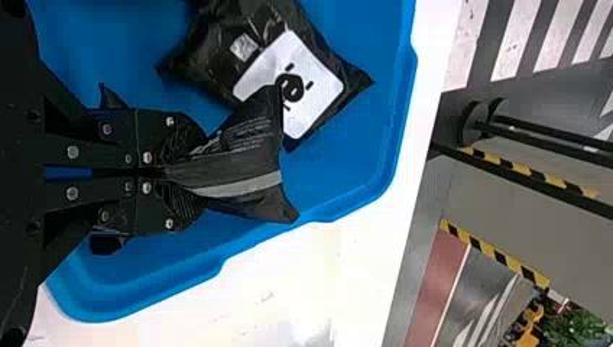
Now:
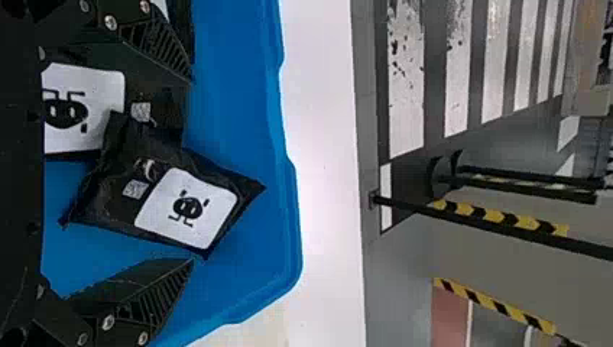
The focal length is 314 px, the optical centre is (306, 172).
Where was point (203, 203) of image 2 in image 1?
[306, 85]
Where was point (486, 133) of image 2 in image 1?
[533, 84]
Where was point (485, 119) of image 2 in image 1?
[538, 67]
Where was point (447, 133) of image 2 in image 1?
[494, 77]
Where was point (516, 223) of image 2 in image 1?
[544, 180]
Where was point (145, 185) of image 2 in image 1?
[254, 46]
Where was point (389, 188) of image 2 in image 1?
hidden
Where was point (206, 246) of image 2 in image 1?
[297, 136]
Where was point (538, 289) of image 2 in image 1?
[543, 247]
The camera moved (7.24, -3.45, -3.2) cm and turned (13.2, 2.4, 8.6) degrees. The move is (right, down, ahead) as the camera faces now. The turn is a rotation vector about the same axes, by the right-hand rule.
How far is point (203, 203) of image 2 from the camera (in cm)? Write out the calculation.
Same point in image 1: (306, 85)
Lens distortion: small
Corrected for the turn = (306, 85) rotated by (-13.2, -2.4, -8.6) degrees = (286, 161)
Parallax in x = 286 - 203 = 83 px
Pixels from centre = 286 - 306 = -20 px
Depth = (focal length × move right - pixels from centre × move ahead) / parallax = (314 × 7.24 - (-20) × (-3.2)) / 83 = (2273.36 - 64) / 83 = 2209.36 / 83 = 26.6 cm
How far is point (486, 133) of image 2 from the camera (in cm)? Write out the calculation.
Same point in image 1: (533, 84)
Lens distortion: small
Corrected for the turn = (533, 84) rotated by (-13.2, -2.4, -8.6) degrees = (495, 130)
Parallax in x = 495 - 486 = 9 px, too small to triangulate
Estimated depth ≈ 293.9 cm
